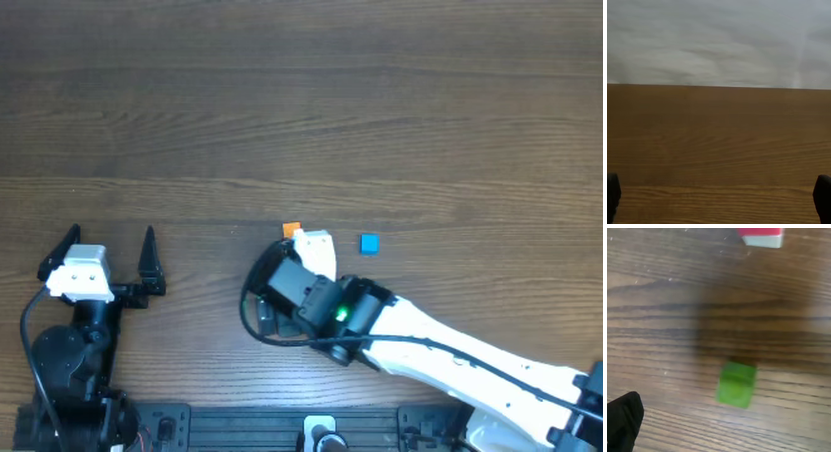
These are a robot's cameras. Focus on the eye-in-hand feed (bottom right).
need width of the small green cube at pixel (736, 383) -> 0.026m.
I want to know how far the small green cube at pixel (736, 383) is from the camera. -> 0.151m.
